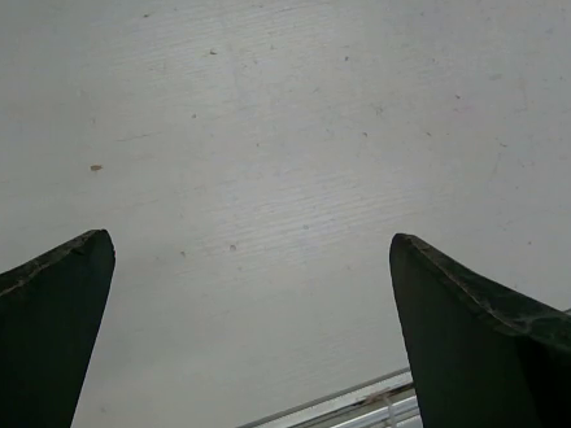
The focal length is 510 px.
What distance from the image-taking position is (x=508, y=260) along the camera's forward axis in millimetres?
424

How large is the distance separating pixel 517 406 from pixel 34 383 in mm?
88

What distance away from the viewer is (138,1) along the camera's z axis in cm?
31.0

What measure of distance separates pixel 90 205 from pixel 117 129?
0.052 meters

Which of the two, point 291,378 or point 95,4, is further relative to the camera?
point 291,378

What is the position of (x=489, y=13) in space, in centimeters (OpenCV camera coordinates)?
(15.5, -15.2, 38.1)

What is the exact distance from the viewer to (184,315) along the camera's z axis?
35.3cm

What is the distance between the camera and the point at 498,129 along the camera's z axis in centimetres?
40.0

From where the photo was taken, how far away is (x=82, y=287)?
126 millimetres

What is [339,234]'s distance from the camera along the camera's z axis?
1.235 feet

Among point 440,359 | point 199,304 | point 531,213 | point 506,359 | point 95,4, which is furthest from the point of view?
point 531,213

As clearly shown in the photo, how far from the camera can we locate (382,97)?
36.8 cm

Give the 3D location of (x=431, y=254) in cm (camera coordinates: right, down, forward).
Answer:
(3.4, 0.9, 12.1)

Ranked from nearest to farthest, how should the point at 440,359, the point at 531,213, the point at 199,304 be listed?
the point at 440,359, the point at 199,304, the point at 531,213

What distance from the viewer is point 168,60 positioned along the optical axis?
321 millimetres

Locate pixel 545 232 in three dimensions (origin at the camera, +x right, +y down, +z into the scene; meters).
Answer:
(0.216, 0.015, 0.430)

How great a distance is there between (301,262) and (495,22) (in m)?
0.234

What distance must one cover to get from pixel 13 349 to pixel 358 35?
319 mm

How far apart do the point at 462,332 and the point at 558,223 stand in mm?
389

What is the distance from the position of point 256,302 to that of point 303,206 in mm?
76

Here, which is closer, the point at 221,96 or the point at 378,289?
the point at 221,96

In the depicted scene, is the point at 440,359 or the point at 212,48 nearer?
the point at 440,359

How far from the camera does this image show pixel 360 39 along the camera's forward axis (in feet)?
1.168
